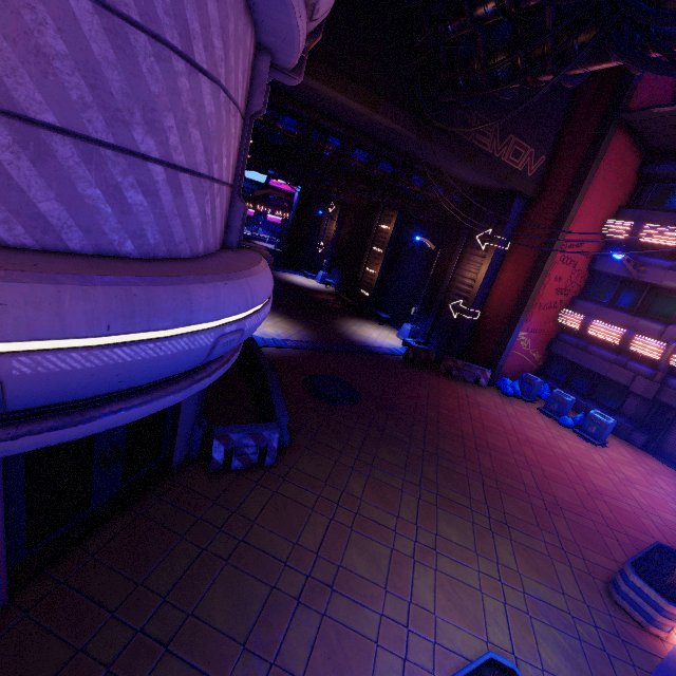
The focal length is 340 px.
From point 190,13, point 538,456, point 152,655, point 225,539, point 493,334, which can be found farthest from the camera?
point 493,334

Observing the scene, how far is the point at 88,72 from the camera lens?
276 cm

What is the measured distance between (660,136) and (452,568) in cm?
1892

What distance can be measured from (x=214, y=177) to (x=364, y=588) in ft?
22.7

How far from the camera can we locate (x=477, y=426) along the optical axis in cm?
1292

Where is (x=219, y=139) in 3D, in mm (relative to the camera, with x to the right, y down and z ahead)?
(-1491, -2486, 4242)

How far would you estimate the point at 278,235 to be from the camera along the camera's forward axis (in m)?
62.0

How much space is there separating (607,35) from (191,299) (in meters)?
9.37

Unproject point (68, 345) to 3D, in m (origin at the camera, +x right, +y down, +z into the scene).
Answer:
(-2.10, 0.06, 2.62)

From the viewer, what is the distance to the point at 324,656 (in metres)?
4.78

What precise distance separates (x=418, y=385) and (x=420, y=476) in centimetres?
638

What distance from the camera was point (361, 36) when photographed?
33.7 ft

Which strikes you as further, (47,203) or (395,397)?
(395,397)

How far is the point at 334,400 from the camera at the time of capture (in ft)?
37.7

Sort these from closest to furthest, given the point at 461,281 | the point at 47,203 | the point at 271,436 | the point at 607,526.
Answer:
the point at 47,203, the point at 271,436, the point at 607,526, the point at 461,281

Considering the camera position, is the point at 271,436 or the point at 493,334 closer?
the point at 271,436

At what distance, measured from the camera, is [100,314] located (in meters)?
2.72

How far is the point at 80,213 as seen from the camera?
10.2 ft

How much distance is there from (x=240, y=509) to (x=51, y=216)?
578 cm

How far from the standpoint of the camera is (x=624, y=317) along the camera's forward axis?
1617cm

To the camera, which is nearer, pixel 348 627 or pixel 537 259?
pixel 348 627

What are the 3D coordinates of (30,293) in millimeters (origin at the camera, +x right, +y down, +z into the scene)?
(-2190, -319, 2404)

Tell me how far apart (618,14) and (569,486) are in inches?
468
